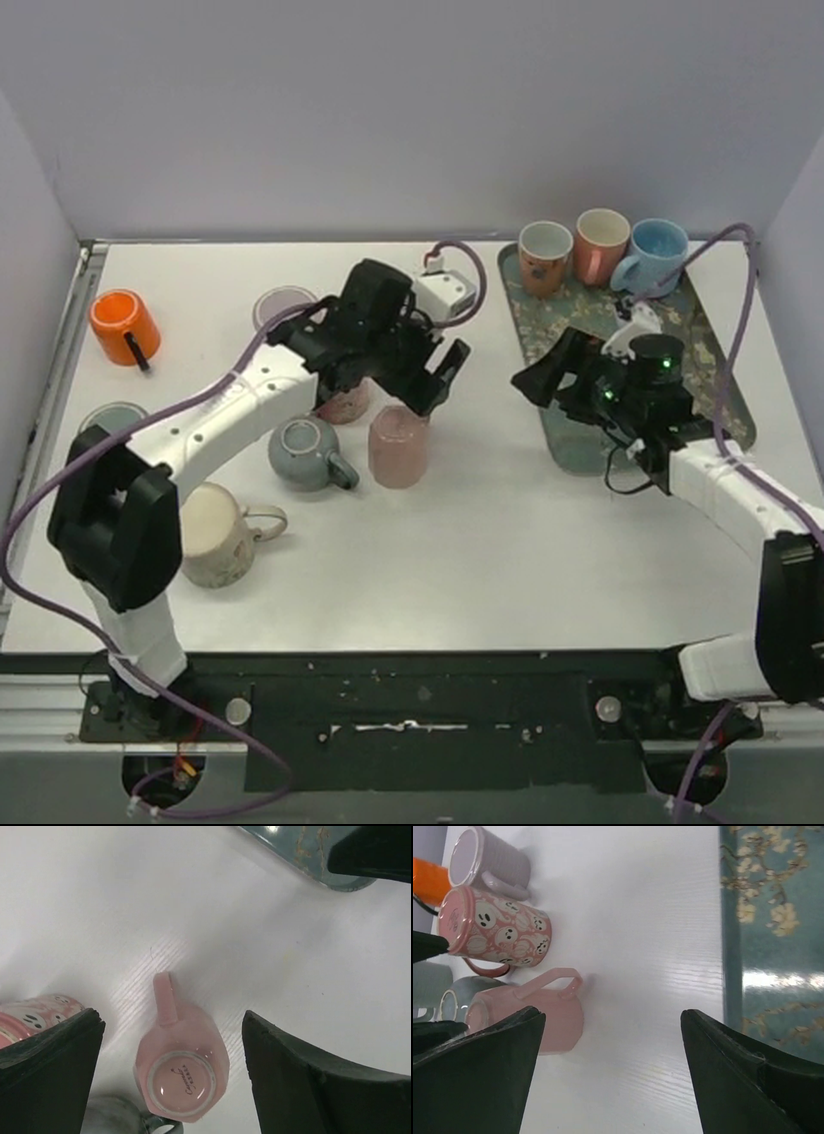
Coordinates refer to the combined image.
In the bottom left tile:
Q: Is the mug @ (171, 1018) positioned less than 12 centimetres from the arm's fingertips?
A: Yes
